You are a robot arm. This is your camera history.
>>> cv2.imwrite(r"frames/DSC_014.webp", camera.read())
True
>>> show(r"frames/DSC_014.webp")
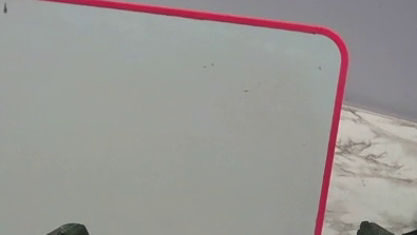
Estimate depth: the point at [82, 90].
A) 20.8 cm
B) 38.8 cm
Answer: B)
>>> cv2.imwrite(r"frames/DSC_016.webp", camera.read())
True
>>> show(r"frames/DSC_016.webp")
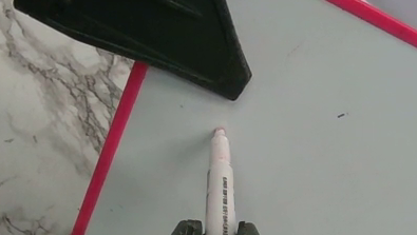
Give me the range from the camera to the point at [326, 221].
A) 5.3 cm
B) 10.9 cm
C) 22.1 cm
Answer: C)
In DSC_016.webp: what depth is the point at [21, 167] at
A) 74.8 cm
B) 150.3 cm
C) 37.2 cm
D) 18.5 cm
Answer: C)
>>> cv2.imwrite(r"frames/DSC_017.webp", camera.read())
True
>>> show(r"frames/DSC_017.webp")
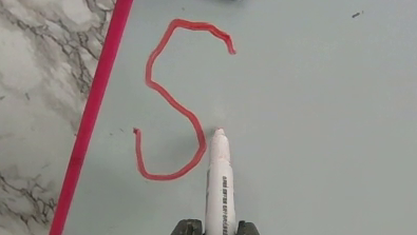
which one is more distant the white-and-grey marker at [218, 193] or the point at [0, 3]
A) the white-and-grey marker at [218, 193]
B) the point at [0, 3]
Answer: B)
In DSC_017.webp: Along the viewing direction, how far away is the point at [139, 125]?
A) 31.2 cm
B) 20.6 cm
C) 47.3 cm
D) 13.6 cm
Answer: B)
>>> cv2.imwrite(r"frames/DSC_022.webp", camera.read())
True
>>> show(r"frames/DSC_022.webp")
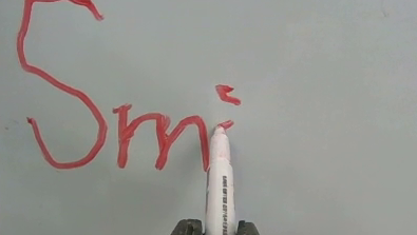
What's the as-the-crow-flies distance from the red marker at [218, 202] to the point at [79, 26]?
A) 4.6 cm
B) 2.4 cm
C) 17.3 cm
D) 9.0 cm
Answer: D)
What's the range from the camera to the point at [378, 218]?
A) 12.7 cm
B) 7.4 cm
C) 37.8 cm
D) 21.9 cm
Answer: D)
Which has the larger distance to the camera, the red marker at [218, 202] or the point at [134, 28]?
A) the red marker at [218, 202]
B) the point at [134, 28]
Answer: B)
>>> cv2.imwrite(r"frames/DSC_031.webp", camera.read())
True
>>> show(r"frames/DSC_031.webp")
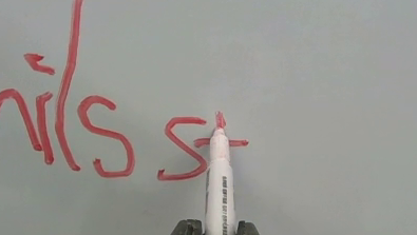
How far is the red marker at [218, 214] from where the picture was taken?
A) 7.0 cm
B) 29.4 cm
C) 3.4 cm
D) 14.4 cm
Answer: D)
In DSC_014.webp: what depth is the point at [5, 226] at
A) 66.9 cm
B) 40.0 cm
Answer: B)
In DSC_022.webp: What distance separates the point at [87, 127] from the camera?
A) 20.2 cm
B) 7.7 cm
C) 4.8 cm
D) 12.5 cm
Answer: A)
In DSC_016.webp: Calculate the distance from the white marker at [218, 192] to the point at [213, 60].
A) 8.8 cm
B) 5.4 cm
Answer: B)
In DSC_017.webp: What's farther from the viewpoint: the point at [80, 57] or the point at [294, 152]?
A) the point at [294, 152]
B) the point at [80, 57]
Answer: B)
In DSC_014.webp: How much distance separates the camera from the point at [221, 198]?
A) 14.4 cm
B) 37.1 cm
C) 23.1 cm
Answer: B)
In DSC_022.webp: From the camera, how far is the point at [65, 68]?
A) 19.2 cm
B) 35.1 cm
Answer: A)
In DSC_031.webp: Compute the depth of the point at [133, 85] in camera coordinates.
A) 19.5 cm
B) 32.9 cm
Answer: A)
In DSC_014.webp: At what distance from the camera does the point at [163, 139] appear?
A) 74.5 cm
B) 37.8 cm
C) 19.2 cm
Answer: B)
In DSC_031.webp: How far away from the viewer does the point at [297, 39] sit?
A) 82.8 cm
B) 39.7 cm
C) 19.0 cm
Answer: C)
